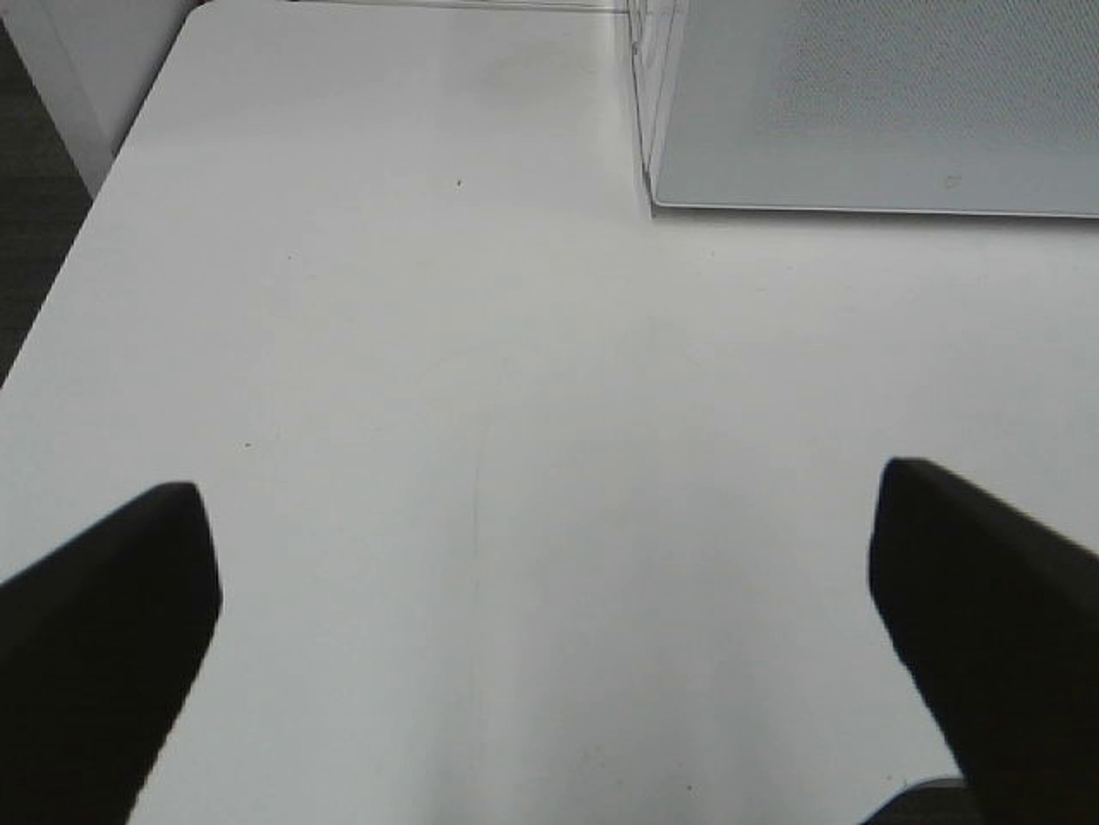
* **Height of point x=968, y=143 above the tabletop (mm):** 68
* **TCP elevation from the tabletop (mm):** 249
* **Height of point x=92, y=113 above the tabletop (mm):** 29
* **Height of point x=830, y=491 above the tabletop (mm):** 0
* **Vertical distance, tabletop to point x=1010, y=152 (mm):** 62
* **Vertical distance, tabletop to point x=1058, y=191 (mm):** 35
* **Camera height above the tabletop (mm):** 363
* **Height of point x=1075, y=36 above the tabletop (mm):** 136
